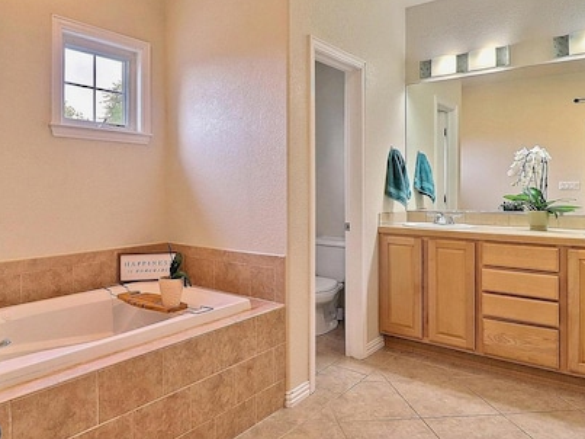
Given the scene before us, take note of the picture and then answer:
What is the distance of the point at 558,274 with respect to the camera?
110 inches

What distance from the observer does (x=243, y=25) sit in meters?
2.59

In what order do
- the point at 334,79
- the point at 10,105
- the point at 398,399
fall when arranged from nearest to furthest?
the point at 10,105 → the point at 398,399 → the point at 334,79

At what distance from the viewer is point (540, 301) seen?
285 centimetres

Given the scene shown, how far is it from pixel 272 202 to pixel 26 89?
1.47 metres

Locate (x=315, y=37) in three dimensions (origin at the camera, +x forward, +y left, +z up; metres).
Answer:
(2.64, -0.13, 1.08)

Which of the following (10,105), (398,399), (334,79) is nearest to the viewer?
(10,105)

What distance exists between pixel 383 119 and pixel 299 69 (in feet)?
3.60

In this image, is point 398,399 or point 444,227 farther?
point 444,227

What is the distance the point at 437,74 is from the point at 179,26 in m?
1.99

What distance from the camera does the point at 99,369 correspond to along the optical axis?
5.11 feet

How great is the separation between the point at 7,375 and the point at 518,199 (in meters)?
3.14

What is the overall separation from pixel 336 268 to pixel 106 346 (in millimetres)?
2669

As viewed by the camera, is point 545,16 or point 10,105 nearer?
point 10,105

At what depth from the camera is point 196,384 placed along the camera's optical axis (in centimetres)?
195

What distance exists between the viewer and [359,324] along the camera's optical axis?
127 inches

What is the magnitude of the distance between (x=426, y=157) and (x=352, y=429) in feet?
7.29

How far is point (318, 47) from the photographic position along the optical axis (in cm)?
266

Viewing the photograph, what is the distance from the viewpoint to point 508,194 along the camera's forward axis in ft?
11.1

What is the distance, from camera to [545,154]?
3250mm

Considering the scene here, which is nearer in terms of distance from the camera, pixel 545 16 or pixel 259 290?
pixel 259 290

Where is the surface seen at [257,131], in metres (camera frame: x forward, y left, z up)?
(2.55, 0.21, 0.51)

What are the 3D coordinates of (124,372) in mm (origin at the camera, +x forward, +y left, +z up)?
(1638, 648, -588)
